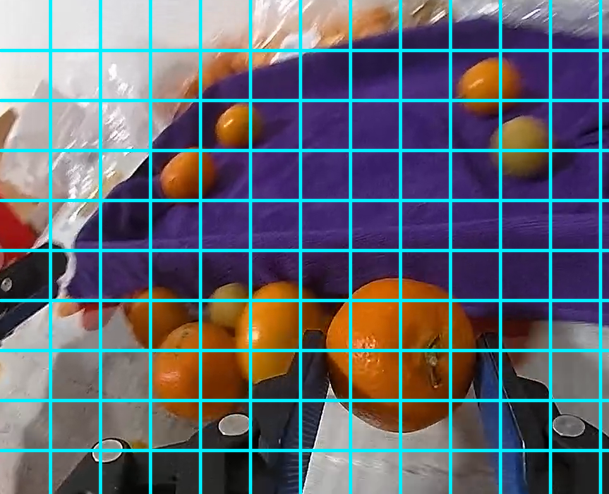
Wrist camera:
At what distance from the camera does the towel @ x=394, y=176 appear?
~21.8 centimetres

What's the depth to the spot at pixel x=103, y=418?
~20.2 centimetres

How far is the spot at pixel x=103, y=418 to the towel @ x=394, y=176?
~20.1 centimetres

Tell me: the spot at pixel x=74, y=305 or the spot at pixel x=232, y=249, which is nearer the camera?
the spot at pixel x=232, y=249

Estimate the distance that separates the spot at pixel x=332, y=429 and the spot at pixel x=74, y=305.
~23.8 centimetres

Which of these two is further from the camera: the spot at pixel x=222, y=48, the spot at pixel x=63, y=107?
the spot at pixel x=63, y=107

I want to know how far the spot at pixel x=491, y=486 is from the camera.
~10.5 centimetres

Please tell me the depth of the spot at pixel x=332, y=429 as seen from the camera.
~14.5 centimetres

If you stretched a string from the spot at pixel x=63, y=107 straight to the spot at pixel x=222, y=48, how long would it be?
~31.1 centimetres

